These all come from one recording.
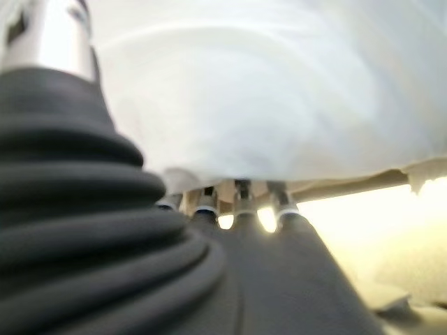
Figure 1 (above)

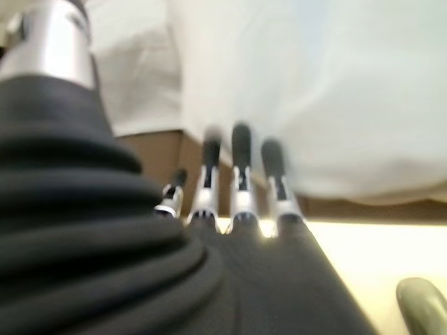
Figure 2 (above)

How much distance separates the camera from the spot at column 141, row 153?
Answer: approx. 30.9 cm
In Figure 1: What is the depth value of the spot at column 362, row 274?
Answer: approx. 37.8 cm
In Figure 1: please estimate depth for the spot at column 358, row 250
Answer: approx. 38.2 cm
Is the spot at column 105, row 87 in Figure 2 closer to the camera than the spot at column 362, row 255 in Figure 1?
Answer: yep
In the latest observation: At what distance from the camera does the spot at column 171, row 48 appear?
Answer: approx. 22.0 cm
